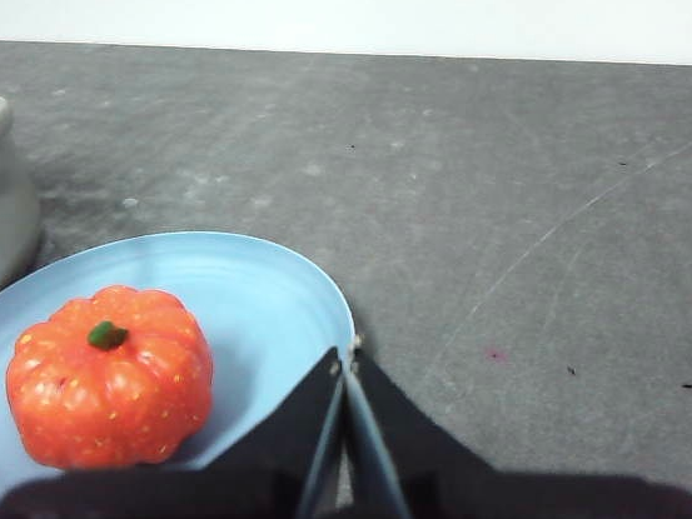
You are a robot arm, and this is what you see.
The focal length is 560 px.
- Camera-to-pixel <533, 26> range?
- 67.6 cm.
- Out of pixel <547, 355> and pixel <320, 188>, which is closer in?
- That would be pixel <547, 355>.
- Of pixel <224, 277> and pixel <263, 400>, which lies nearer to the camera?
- It looks like pixel <263, 400> is nearer.
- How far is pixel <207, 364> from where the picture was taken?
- Close to 24.3 cm.
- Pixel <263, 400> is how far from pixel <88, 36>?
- The distance is about 76.1 cm.
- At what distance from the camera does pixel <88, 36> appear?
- Around 82.5 cm.
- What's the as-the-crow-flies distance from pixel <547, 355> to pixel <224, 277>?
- I'd say 18.7 cm.
